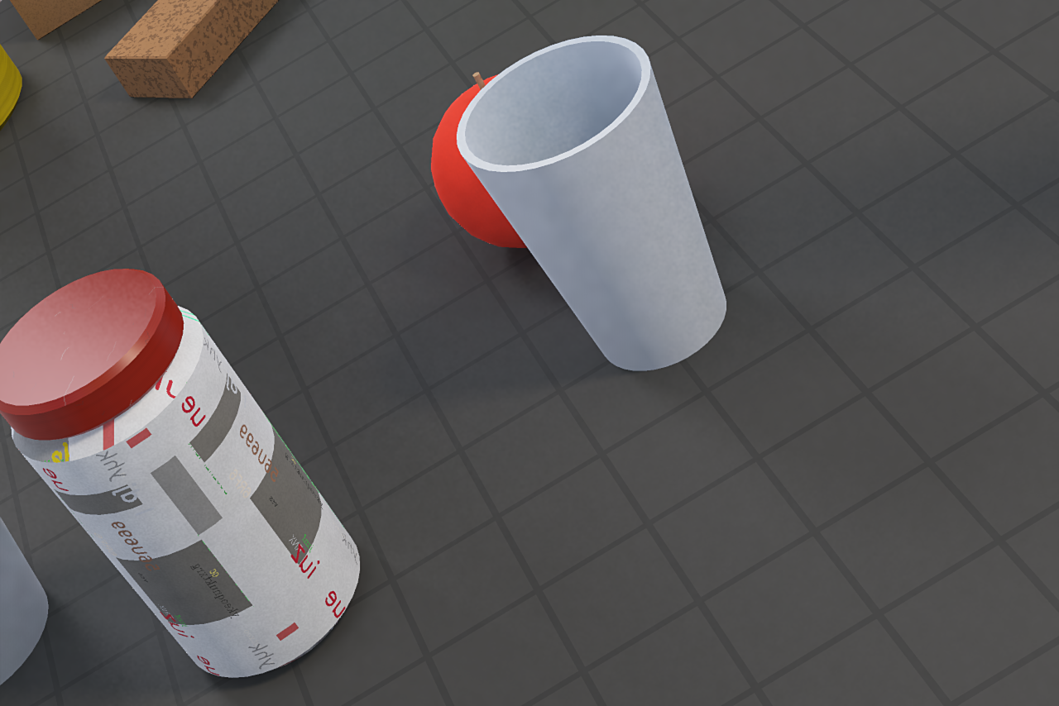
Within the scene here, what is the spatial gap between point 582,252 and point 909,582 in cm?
15.4

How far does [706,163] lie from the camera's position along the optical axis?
0.758 metres

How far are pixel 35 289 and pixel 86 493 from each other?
32.9 cm

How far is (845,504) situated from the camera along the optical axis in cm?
60.1

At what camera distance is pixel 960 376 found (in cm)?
62.1

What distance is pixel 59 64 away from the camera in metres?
1.065

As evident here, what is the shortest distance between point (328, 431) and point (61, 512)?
0.117 m

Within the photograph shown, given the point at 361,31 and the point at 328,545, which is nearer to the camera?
the point at 328,545

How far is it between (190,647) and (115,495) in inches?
3.06

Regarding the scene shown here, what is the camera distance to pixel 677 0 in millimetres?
853

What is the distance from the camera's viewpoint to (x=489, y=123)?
0.661 m

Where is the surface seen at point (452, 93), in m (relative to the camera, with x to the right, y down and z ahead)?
(-0.034, -0.115, 0.874)

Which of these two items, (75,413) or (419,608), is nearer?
(75,413)

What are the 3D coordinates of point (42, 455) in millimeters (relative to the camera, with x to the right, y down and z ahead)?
(-145, 31, 587)

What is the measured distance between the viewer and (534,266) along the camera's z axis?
0.755 meters

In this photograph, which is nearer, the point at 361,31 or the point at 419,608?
the point at 419,608

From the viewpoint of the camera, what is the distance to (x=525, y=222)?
64.0cm

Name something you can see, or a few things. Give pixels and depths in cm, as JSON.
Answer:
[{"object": "cup", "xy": [600, 196], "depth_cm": 62.5}]
